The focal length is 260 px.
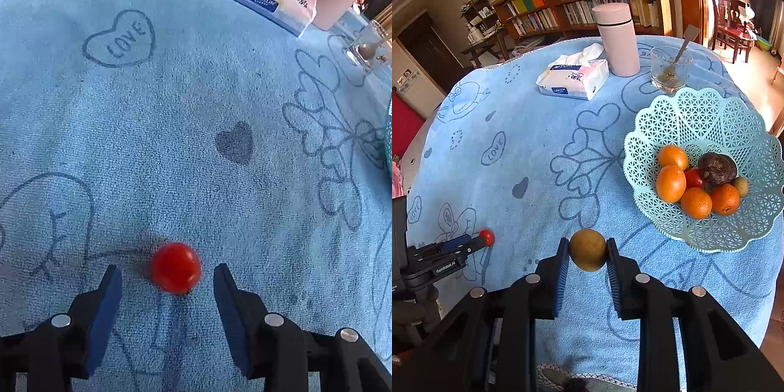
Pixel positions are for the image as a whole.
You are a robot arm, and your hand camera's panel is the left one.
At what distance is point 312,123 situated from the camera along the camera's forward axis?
0.713 feet

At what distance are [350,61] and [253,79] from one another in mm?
217

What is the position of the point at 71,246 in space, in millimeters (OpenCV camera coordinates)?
(-67, 28, 128)

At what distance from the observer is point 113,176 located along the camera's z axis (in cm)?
14.7

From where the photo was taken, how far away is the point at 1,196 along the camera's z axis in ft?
0.394

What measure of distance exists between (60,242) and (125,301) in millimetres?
48

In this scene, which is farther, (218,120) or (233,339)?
(218,120)

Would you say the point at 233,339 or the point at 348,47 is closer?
the point at 233,339

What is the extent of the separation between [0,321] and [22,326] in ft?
0.045

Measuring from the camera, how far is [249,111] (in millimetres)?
196

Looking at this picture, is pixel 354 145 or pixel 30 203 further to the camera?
pixel 354 145

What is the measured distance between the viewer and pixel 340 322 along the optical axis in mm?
171

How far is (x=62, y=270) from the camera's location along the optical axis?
0.122 metres

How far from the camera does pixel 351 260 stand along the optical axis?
191 mm

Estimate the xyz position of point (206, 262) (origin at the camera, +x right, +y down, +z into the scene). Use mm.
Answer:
(7, 39, 150)

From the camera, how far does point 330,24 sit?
29.5 centimetres

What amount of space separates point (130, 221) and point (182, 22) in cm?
18.8
